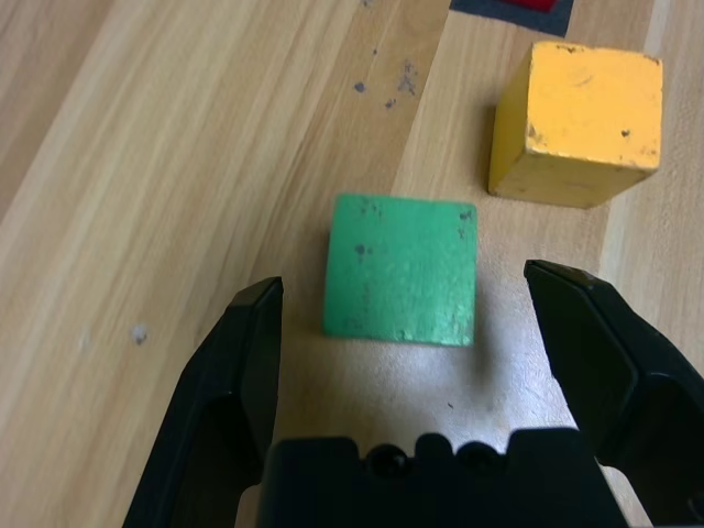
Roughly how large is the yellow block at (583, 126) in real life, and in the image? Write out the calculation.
Real span ≈ 5.3 cm
Edge pixels: (497, 115), (660, 137)
Span in pixels = √((660 − 497)² + (137 − 115)²) = 164 px
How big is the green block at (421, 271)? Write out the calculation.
Real span ≈ 4.0 cm
Edge pixels: (328, 264), (474, 275)
Span in pixels = √((474 − 328)² + (275 − 264)²) = 146 px
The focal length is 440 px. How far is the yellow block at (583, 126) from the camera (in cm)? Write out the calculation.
Depth = focal length × real span / span in pixels = 440 × 5.3 / 164 = 14.2 cm
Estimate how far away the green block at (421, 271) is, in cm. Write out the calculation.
Depth = focal length × real span / span in pixels = 440 × 4.0 / 146 = 12.1 cm
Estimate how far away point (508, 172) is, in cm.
14.4
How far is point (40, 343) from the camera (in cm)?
15.5
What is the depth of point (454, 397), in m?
0.150
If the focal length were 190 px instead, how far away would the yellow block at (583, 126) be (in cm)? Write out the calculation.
Depth = focal length × real span / span in pixels = 190 × 5.3 / 164 = 6.1 cm
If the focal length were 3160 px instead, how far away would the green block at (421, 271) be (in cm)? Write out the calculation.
Depth = focal length × real span / span in pixels = 3160 × 4.0 / 146 = 86.6 cm
